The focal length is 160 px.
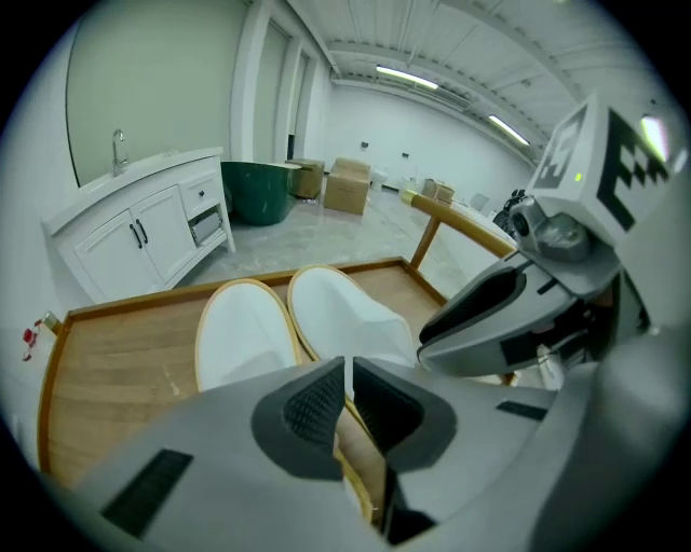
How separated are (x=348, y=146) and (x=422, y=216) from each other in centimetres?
255.6

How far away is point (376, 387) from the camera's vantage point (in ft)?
0.257

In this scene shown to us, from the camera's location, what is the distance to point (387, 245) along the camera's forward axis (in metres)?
1.732

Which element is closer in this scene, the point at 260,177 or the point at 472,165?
the point at 260,177

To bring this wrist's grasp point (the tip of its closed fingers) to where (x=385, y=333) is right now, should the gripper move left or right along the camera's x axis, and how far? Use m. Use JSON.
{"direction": "right", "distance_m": 0.037}

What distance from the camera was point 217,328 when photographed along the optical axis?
140 millimetres

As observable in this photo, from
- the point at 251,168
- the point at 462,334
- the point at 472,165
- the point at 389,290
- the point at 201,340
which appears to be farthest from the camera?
the point at 472,165

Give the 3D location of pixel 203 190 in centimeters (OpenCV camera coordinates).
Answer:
(-82.8, -50.8, 71.2)

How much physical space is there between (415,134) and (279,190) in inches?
152.17

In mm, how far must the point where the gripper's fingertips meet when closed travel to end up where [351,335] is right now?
57

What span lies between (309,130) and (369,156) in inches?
65.50

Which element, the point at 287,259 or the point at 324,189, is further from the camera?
the point at 324,189

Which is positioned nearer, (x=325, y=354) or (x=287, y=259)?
(x=325, y=354)

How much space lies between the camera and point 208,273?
3.193 feet

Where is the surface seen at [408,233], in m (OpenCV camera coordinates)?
(0.885, -0.597, 2.126)

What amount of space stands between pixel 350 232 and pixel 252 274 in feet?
3.672

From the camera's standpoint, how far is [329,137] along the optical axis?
10.782 feet

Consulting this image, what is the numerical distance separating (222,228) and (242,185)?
42.7cm

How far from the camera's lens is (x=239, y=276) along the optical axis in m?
1.018

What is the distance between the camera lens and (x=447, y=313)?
12.0cm

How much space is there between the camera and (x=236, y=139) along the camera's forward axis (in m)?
1.263

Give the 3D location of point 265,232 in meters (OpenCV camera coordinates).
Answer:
(-0.774, -0.432, 1.469)

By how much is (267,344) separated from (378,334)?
0.114m

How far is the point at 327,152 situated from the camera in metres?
3.530

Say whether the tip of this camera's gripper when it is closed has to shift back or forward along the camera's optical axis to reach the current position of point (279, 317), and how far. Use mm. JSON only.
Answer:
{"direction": "forward", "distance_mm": 60}

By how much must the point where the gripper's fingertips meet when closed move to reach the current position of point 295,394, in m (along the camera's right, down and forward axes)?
(-0.029, -0.003, -0.051)

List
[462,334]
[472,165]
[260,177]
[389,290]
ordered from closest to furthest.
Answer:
1. [462,334]
2. [389,290]
3. [260,177]
4. [472,165]
